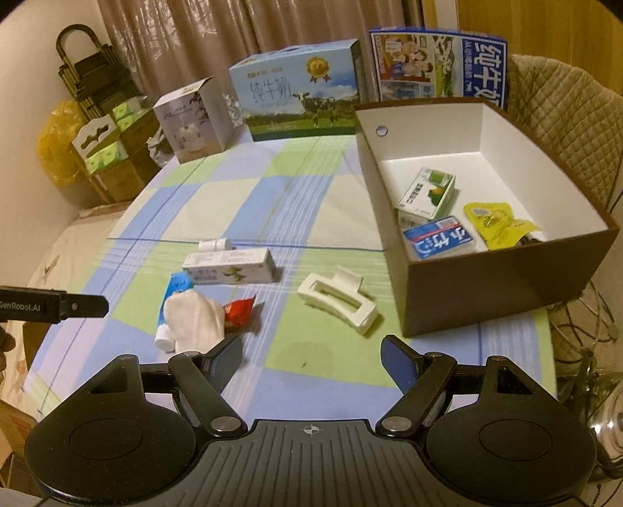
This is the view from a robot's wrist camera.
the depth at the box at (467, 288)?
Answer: Close to 21.4 centimetres.
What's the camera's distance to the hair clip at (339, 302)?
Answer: About 31.2 centimetres.
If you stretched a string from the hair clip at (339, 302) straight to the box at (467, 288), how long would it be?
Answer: It's about 14.0 centimetres.
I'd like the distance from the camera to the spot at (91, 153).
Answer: Roughly 100.8 centimetres.
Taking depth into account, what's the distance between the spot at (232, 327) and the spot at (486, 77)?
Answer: The distance is about 61.2 centimetres.
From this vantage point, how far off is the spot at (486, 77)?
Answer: 39.1 centimetres or so.
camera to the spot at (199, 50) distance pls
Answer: 121.5 centimetres.
